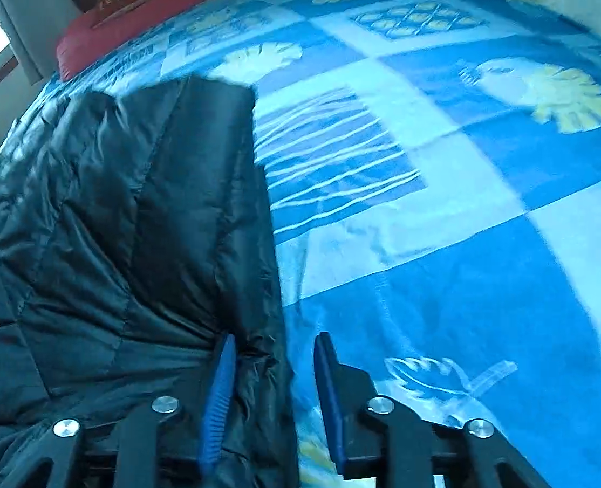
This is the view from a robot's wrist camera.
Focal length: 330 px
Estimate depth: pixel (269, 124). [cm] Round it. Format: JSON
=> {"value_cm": 26}
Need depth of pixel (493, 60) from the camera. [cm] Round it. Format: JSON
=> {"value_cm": 24}
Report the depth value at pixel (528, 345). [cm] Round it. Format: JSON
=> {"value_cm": 12}
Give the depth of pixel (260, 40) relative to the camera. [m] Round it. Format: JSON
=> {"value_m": 0.40}
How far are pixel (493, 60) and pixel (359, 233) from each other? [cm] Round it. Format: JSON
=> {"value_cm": 24}
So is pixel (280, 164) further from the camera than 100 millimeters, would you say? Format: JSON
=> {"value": true}
